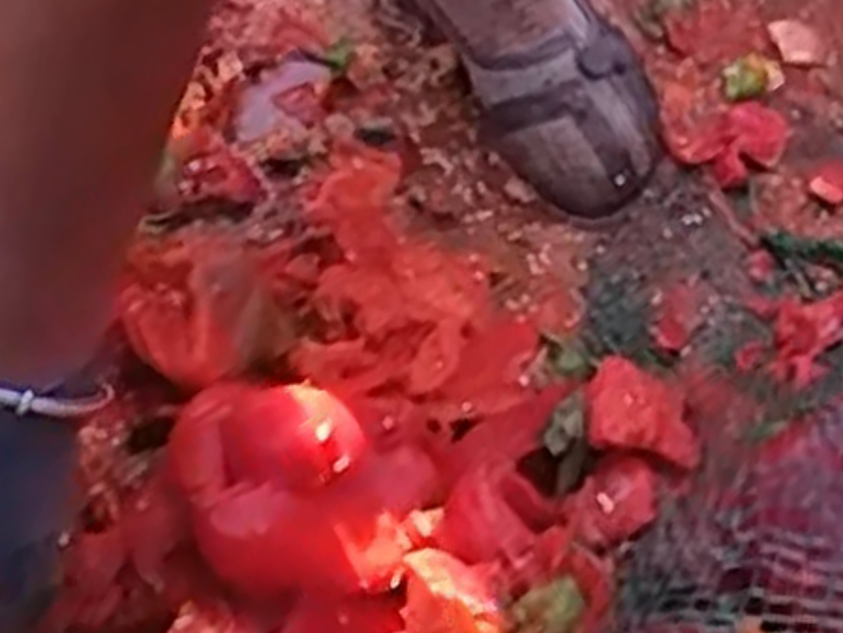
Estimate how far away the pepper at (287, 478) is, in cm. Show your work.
Edge pixels: (178, 494), (398, 495)
Real size ~ 8.0 cm
Size in the image = sqrt((398 - 178)**2 + (495 - 494)**2) = 220 px
Focal length ~ 1310 px
Depth = focal length * real size / size in the image = 1310 * 8.0 / 220 = 47.6 cm
